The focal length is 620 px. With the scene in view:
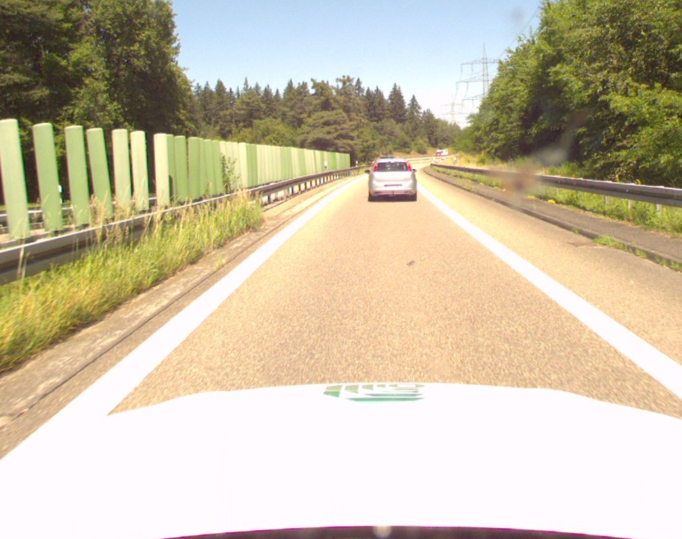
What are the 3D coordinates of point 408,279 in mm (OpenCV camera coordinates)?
(831, 87, 7730)

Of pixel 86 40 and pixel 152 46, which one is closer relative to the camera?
pixel 152 46

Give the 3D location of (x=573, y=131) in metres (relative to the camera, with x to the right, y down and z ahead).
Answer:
(13.96, -8.12, 35.83)

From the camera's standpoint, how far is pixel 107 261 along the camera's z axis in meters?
7.11

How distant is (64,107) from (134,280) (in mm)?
28407

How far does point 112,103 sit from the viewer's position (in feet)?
113

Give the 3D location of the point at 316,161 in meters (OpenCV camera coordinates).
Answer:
(-1.25, -5.60, 31.98)

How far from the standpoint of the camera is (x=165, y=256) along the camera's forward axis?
27.0ft

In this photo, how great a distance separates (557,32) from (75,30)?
28296 millimetres

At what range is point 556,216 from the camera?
13712mm

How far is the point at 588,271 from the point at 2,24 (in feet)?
109

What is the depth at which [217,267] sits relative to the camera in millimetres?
8650

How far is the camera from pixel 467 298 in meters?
6.68

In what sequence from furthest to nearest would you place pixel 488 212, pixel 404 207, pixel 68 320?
pixel 404 207 → pixel 488 212 → pixel 68 320

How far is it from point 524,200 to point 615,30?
932 centimetres

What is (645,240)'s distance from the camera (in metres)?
9.72

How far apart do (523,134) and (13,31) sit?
3418 cm

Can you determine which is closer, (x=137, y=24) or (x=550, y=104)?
(x=137, y=24)

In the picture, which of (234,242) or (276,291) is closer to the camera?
(276,291)

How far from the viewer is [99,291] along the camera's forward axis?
622 centimetres

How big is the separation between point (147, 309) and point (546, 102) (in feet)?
130

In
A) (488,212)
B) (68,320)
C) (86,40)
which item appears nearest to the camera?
(68,320)

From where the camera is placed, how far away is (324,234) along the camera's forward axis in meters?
12.2
